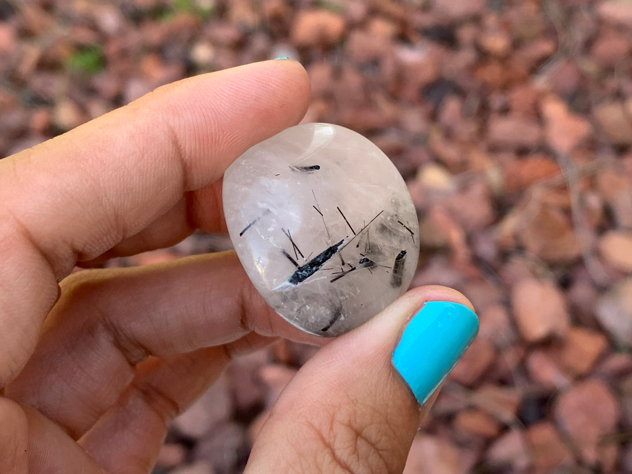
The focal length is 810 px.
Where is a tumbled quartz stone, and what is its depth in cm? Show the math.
Pixel: (322, 225)
Endpoints: (272, 136), (371, 316)
Size in the image = √((371 − 272)² + (316 − 136)²) = 205 px
Physical size ≈ 3.6 cm
Distance from the camera = focal length × physical size ÷ size in the image = 810 × 3.6 ÷ 205 = 14.2 cm
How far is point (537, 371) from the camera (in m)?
0.207
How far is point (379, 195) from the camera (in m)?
0.146
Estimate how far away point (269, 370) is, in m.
0.210
